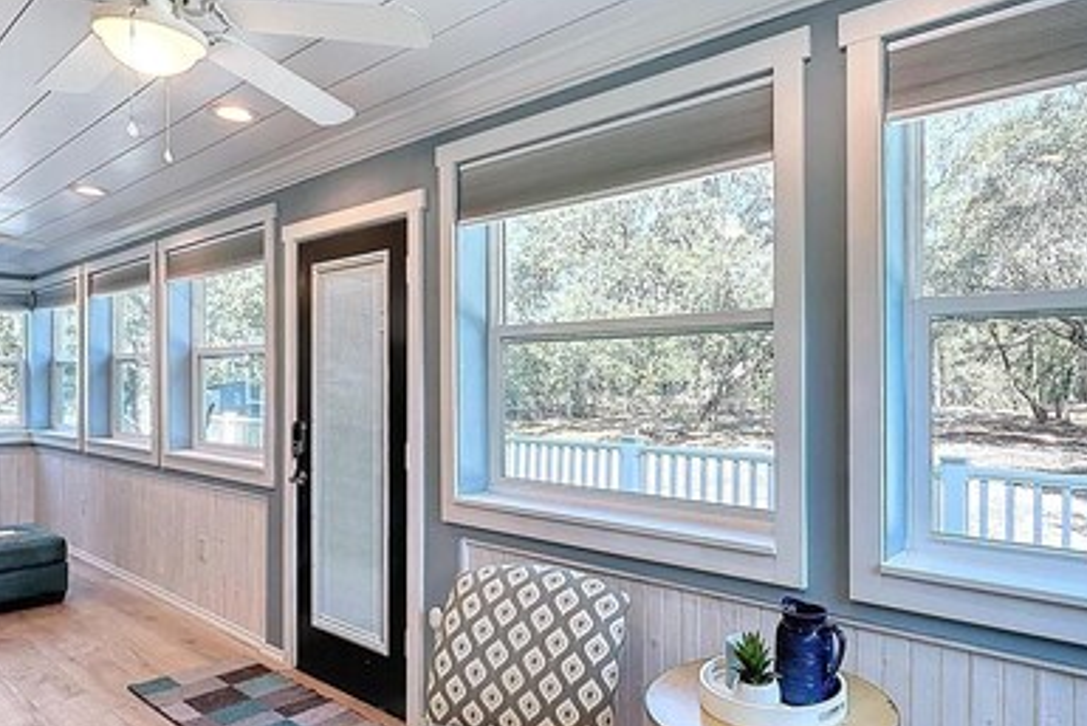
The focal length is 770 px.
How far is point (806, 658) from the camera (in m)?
1.504
